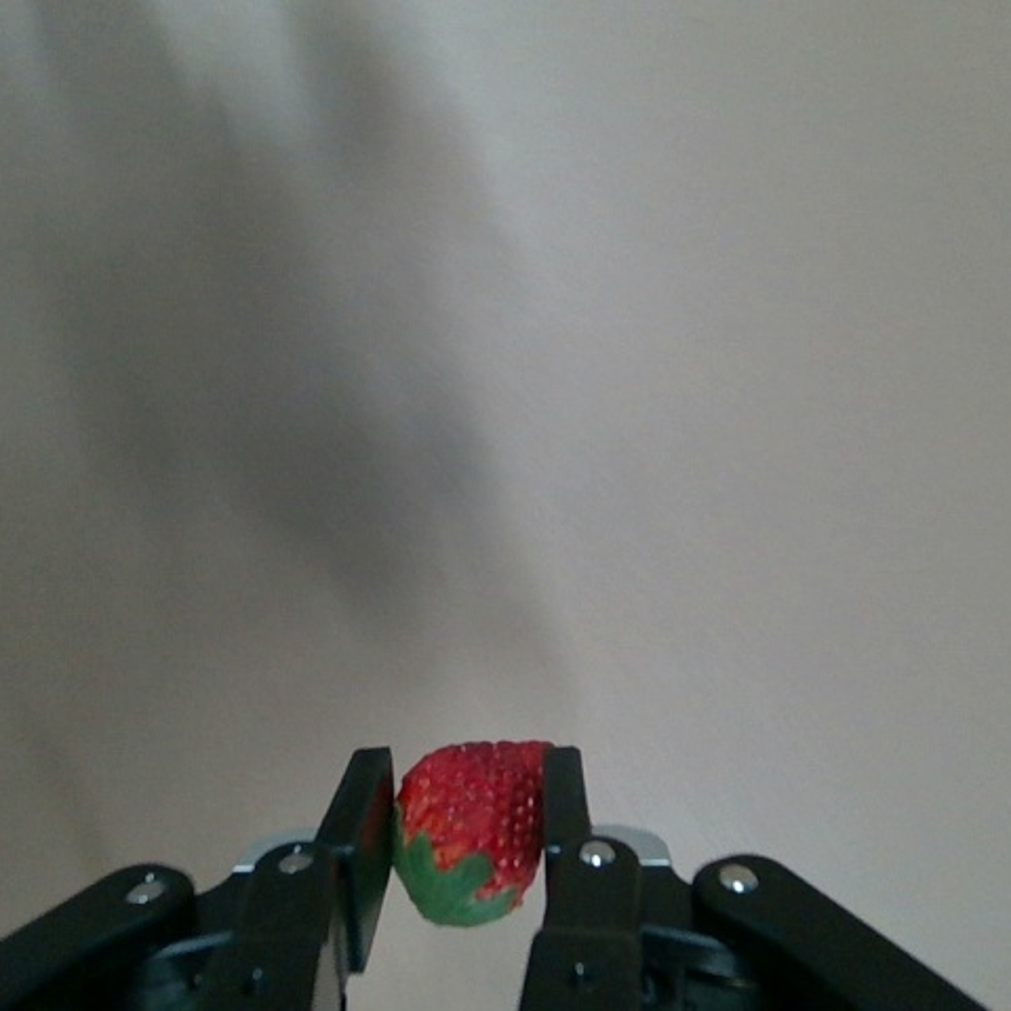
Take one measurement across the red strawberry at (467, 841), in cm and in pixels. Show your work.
Actual size ~ 3.1 cm
Endpoints: (462, 926), (474, 745)
Size in the image = sqrt((474 - 462)**2 + (926 - 745)**2) = 181 px
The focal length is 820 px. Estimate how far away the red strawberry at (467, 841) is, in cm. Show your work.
Depth = focal length * actual size / size in the image = 820 * 3.1 / 181 = 14.0 cm
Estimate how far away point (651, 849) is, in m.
0.144
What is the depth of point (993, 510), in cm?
26.9
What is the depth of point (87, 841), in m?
0.240
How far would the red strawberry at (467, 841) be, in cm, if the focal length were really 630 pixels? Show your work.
Depth = focal length * actual size / size in the image = 630 * 3.1 / 181 = 10.8 cm
